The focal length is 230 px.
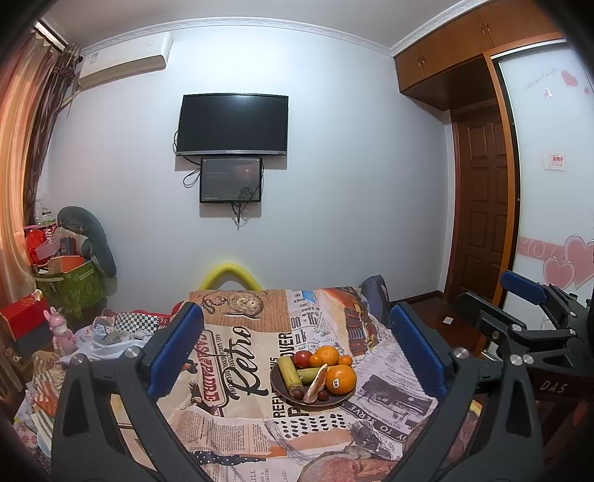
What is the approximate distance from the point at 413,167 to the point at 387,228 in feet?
2.066

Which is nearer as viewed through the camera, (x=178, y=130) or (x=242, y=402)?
(x=242, y=402)

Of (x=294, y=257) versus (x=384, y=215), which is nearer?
(x=294, y=257)

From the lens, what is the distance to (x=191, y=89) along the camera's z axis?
1.224 m

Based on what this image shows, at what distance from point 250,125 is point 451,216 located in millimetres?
2028

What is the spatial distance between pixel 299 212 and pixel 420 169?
48.04 inches

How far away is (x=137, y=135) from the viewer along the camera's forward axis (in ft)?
3.864

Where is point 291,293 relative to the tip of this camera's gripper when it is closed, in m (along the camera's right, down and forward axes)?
(-0.024, 0.178, 0.752)

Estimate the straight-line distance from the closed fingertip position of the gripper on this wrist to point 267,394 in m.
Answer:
0.412

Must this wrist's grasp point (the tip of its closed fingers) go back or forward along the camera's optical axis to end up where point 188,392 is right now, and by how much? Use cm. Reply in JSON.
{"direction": "forward", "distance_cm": 22.6}

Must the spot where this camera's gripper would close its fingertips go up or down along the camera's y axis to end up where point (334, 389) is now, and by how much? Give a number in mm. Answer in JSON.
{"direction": "down", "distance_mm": 274}

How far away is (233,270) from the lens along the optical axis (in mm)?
1480

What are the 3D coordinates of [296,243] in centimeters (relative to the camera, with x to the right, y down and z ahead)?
(-1.2, 2.9, 161.0)

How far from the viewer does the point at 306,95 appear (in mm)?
1445

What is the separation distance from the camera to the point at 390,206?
1.778 meters

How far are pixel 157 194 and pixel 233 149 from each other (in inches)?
23.34

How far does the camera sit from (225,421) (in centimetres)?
31.6

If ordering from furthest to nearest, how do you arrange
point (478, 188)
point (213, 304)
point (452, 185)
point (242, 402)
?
1. point (452, 185)
2. point (478, 188)
3. point (213, 304)
4. point (242, 402)

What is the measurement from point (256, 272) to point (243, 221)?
36.4 centimetres

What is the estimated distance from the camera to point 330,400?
38.3 cm

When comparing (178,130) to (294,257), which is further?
(294,257)

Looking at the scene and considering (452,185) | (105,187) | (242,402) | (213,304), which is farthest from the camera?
(452,185)

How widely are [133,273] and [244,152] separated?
115.6 centimetres

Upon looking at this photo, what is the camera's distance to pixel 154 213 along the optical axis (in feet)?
4.294

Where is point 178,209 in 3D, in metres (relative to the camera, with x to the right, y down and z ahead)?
(-0.790, -0.196, 1.354)

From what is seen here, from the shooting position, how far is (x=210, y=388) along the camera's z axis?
399 mm

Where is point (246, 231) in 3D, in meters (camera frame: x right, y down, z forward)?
(-0.341, -0.049, 1.504)
